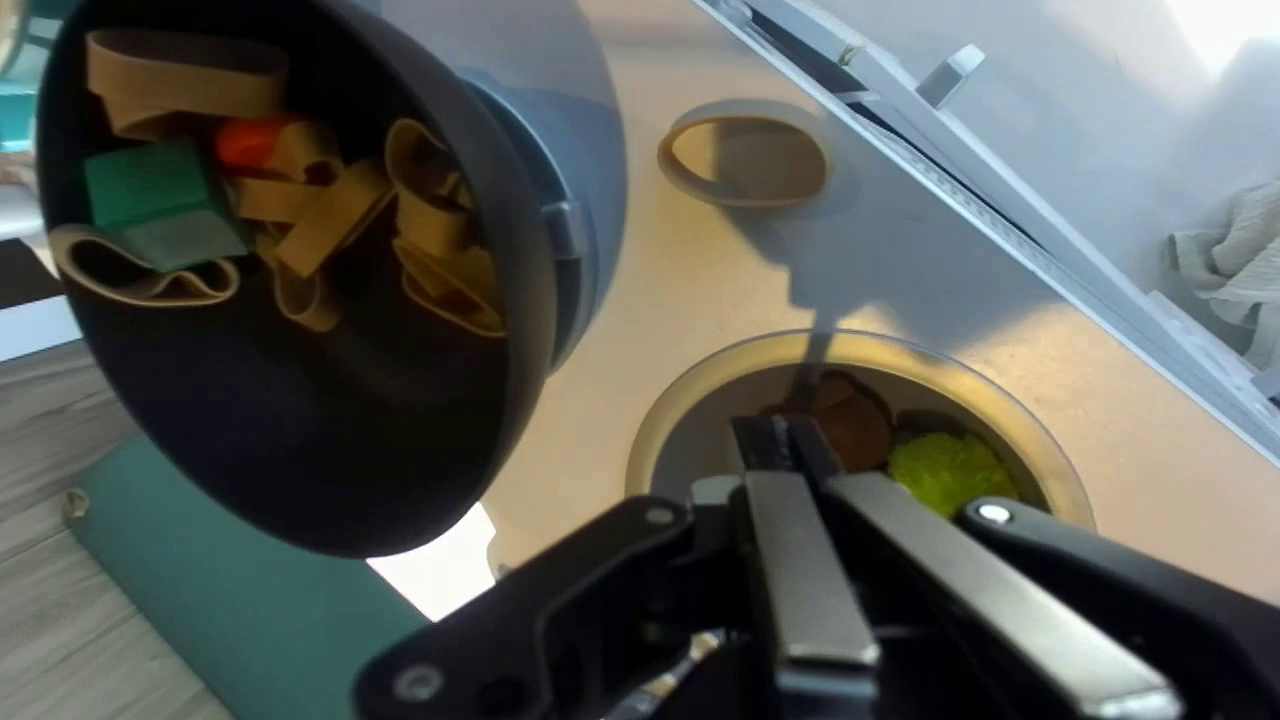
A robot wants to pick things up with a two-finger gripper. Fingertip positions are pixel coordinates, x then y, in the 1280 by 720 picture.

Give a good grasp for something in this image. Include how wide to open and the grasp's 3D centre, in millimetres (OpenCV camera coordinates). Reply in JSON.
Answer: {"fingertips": [[740, 237], [755, 70]], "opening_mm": 50, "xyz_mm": [32, -63, 225]}

